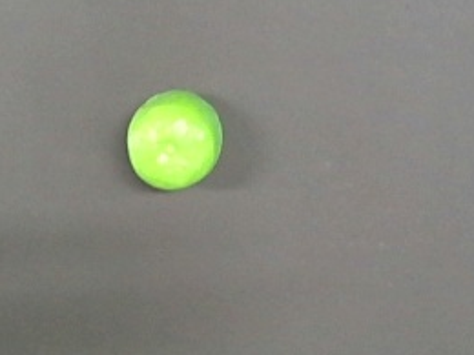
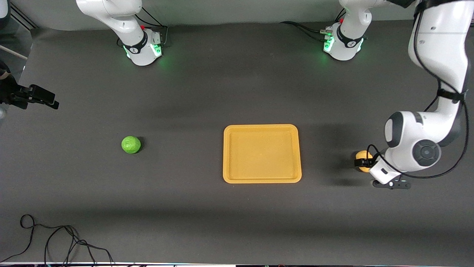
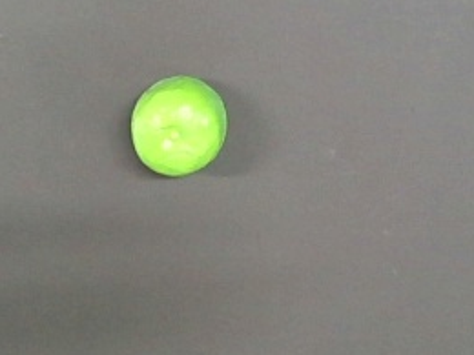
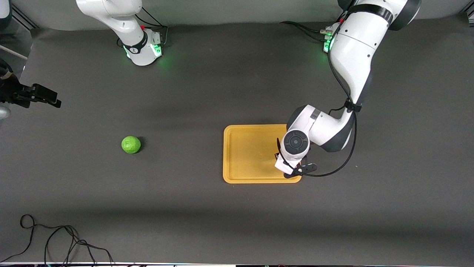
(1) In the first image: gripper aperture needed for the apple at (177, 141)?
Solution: 75 mm
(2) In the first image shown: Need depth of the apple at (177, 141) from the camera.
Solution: 531 mm
